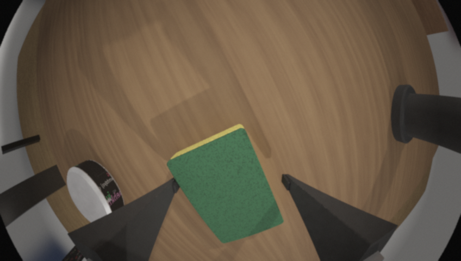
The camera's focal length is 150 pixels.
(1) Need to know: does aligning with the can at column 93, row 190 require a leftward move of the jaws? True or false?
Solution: true
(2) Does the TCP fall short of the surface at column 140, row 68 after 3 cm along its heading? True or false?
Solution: false
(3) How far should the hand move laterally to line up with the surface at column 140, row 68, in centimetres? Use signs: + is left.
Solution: 8.4
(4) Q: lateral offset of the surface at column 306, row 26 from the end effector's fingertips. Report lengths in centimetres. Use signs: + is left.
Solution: -7.3
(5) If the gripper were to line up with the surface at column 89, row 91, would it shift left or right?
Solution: left
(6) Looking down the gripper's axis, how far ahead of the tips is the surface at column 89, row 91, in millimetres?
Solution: 12
